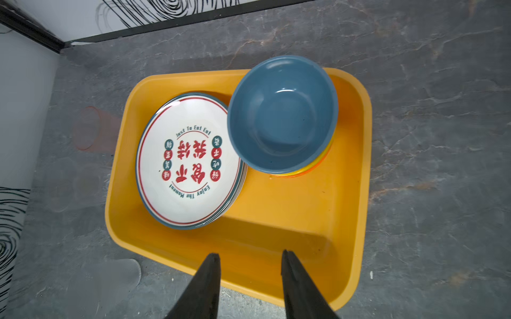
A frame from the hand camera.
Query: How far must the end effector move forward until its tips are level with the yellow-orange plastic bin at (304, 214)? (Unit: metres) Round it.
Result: Approx. 0.13 metres.
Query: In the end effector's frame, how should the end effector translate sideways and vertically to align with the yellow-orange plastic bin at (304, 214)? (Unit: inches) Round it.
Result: It's 3 inches to the right and 4 inches down.
